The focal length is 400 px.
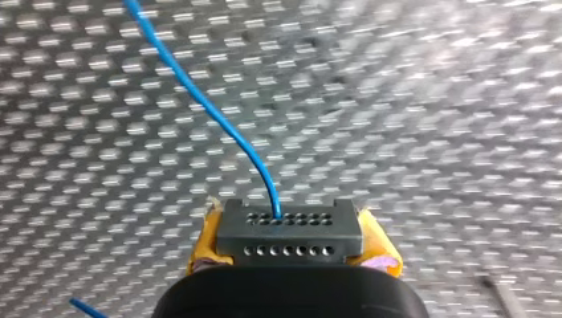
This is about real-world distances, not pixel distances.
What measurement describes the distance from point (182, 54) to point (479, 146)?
18.8 centimetres

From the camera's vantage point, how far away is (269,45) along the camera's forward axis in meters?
0.23

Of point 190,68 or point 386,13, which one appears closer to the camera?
point 386,13

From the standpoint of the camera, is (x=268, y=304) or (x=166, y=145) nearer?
(x=268, y=304)

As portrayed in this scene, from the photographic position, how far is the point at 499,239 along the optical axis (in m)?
0.28

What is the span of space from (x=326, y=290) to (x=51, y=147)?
0.25m

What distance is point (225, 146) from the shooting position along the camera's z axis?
258 millimetres

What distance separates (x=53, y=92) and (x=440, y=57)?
0.760ft

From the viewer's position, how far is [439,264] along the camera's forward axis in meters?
0.29

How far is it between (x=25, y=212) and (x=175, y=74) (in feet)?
0.53

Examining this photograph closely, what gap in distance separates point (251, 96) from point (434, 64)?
0.11 m

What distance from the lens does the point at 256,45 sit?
8.96 inches

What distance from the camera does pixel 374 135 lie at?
24.8 centimetres

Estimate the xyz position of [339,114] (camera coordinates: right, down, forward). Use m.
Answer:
(0.035, -0.034, 0.244)

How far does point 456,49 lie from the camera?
0.22 m

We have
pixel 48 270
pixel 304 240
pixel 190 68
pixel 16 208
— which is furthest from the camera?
pixel 48 270

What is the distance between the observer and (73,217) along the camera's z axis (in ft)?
0.96

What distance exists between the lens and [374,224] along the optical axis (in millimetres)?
125

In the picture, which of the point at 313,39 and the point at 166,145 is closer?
the point at 313,39

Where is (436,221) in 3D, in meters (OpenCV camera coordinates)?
(0.106, 0.036, 0.276)

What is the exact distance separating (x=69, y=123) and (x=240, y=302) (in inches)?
8.88

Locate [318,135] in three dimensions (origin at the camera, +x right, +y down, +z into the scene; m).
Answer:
(0.023, -0.022, 0.251)

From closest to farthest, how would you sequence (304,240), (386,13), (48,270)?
1. (304,240)
2. (386,13)
3. (48,270)
